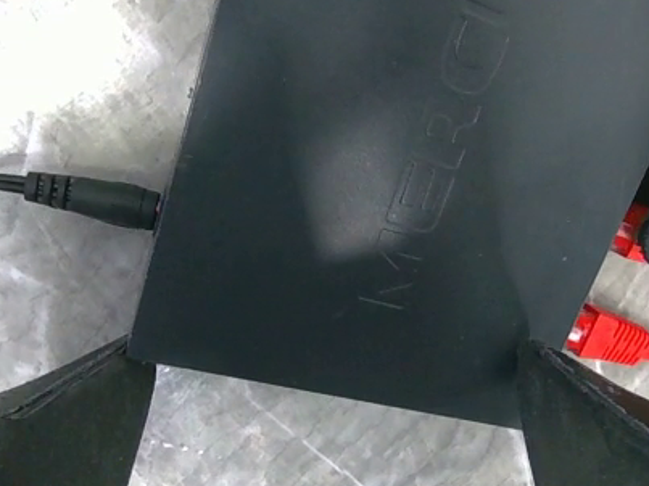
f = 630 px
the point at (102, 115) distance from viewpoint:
0.14 meters.
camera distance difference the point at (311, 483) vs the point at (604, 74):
0.05 meters.
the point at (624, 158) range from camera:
0.13 meters.
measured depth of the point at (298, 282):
0.13 meters.
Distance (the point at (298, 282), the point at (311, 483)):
0.08 meters.
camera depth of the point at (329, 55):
0.12 meters.
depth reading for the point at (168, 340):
0.13 meters.
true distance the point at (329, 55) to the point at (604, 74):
0.06 meters.
